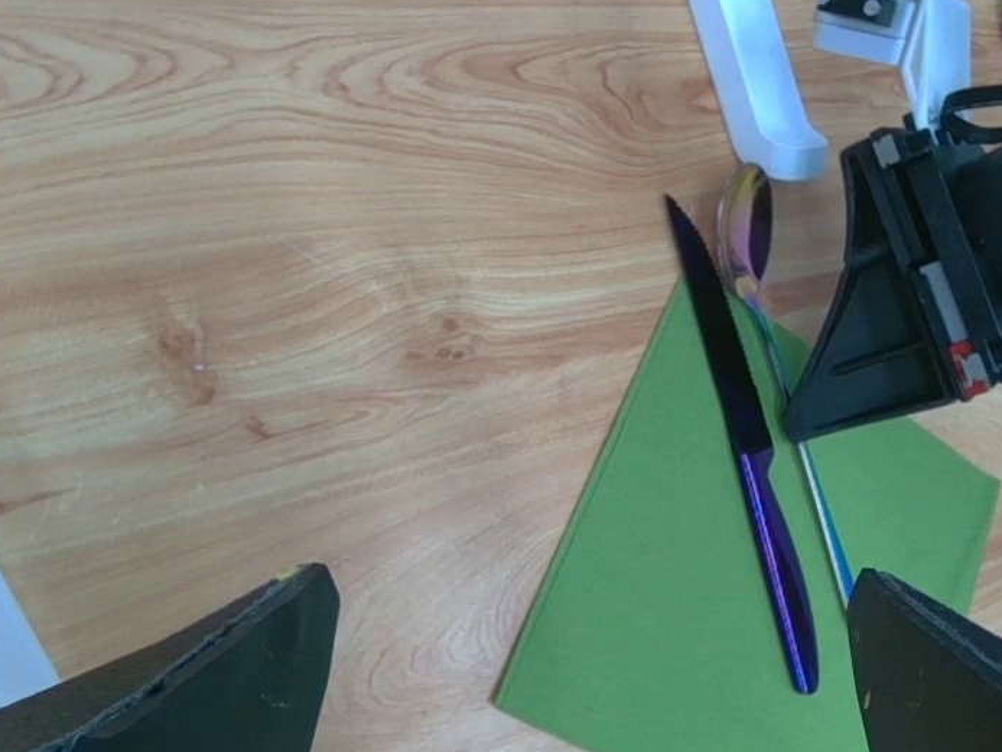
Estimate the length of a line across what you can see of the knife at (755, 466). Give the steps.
Physical span ≈ 20.6 cm
Edge pixels: (689, 218), (815, 690)
Span in the image = √((815 − 689)² + (690 − 218)²) = 489 px
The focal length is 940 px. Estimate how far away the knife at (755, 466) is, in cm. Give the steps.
Distance = focal length × physical span ÷ span in the image = 940 × 20.6 ÷ 489 = 39.6 cm
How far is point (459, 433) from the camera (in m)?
0.34
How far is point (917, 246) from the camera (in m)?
0.33
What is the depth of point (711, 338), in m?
0.39
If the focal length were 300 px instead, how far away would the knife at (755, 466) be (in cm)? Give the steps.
Distance = focal length × physical span ÷ span in the image = 300 × 20.6 ÷ 489 = 12.6 cm
